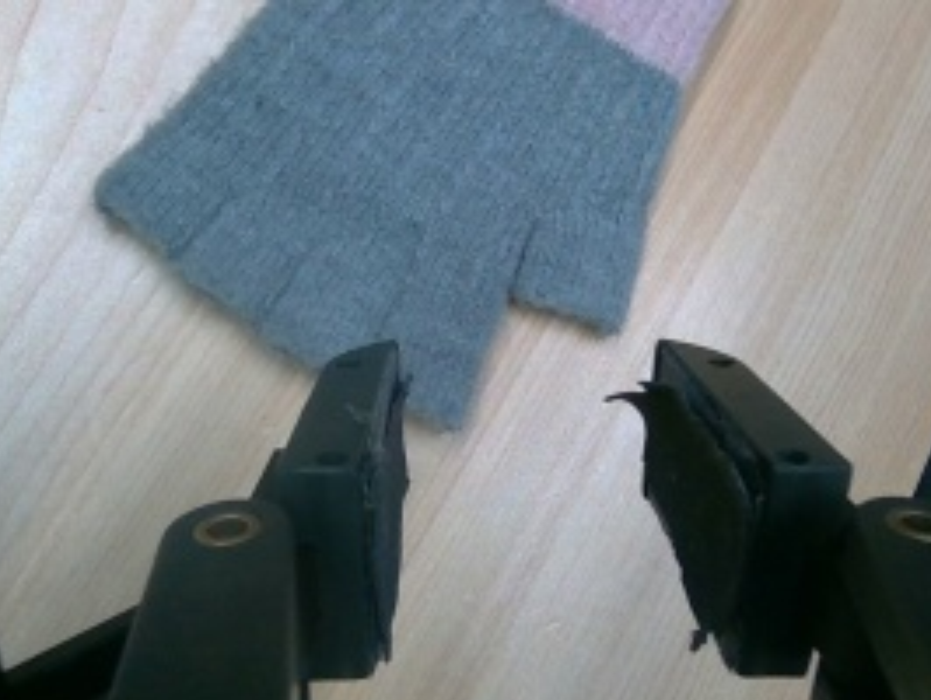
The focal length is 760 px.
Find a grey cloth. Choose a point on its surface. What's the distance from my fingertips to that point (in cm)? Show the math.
Where the fingertips would meet: pixel (509, 387), depth ≈ 10.8 cm
Grey cloth: pixel (390, 176), depth ≈ 17.9 cm
Ahead = object depth - fingertip depth = 17.9 - 10.8 = 7.1 cm
Right of the fingertips ≈ -2.5 cm
Down from the fingertips ≈ -5.3 cm
Distance = sqrt(ahead^2 + right^2 + down^2) = sqrt(7.1^2 + (-2.5)^2 + (-5.3)^2) = 9.2 cm
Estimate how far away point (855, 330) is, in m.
0.205
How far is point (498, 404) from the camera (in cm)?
18.0
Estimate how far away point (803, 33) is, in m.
0.212
